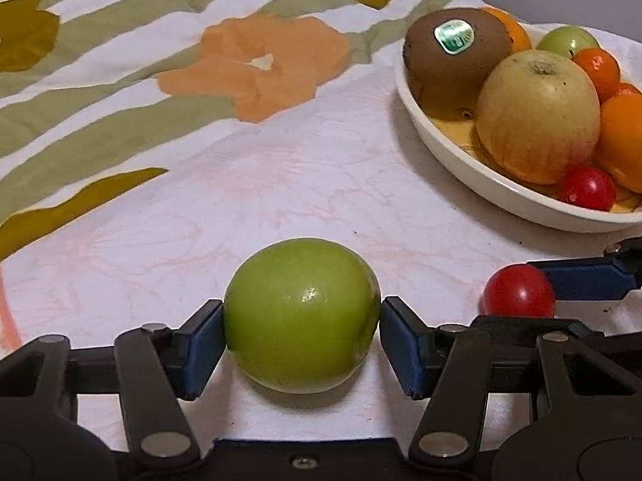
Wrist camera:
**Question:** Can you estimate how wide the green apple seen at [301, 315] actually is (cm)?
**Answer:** 4.8

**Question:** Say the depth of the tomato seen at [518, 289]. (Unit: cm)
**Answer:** 17.2

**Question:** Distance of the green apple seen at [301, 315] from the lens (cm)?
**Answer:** 12.9

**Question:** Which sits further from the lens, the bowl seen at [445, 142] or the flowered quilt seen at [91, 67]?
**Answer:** flowered quilt

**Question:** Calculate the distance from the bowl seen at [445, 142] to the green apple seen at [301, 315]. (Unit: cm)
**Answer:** 12.6

